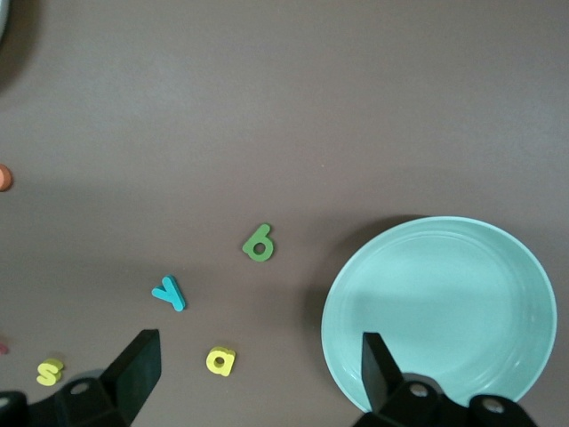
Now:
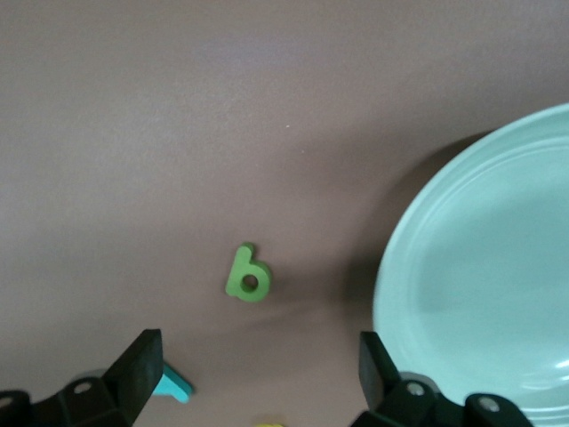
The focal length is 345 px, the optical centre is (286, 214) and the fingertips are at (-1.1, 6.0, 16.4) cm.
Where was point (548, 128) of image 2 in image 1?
[457, 227]
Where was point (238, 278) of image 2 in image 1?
[254, 242]
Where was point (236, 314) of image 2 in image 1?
[241, 265]
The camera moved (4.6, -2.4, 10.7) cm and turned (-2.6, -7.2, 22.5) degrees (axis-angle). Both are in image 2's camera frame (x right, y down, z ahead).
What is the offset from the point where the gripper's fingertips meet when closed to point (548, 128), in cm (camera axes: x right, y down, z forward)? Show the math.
Match in image 1: (457, 227)
Lens distortion: small
With the camera's turn undone = (457, 227) rotated by (2.6, 7.2, -22.5) degrees = (503, 132)
Parallax in x = 503 − 548 = -45 px
Pixels from centre = 503 − 286 = 217 px
Depth = (focal length × move right − pixels from centre × move ahead) ÷ parallax = (345 × 4.6 − 217 × 10.7) ÷ (-45) = (1587 − 2321.9) ÷ (-45) = -734.9 ÷ (-45) = 16.3 cm
Right of the camera = (x − centre x) × depth ÷ focal length = (548 − 286) × 16.3 ÷ 345 = 12.4 cm
Down from the camera = (y − centre y) × depth ÷ focal length = (128 − 214) × 16.3 ÷ 345 = -4.1 cm
From the fingertips = (right, down, depth) − fingertips = (12.4, -4.1, 16.3) − (-1.1, 6.0, 16.4) = (13.5, -10.1, -0.1) cm
Would the fingertips close on that exact spot? no
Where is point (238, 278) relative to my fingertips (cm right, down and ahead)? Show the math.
Match in image 1: (254, 242)
Lens distortion: small
With the camera's turn undone = (254, 242) rotated by (2.6, 7.2, -22.5) degrees = (306, 228)
Parallax in x = 306 − 238 = 68 px
Pixels from centre = 306 − 286 = 20 px
Depth = (focal length × move right − pixels from centre × move ahead) ÷ parallax = (345 × 4.6 − 20 × 10.7) ÷ 68 = (1587 − 214) ÷ 68 = 1373 ÷ 68 = 20.2 cm
Right of the camera = (x − centre x) × depth ÷ focal length = (238 − 286) × 20.2 ÷ 345 = -2.8 cm
Down from the camera = (y − centre y) × depth ÷ focal length = (278 − 214) × 20.2 ÷ 345 = 3.7 cm
From the fingertips = (right, down, depth) − fingertips = (-2.8, 3.7, 20.2) − (-1.1, 6.0, 16.4) = (-1.7, -2.3, 3.8) cm
Would the fingertips close on that exact spot? no
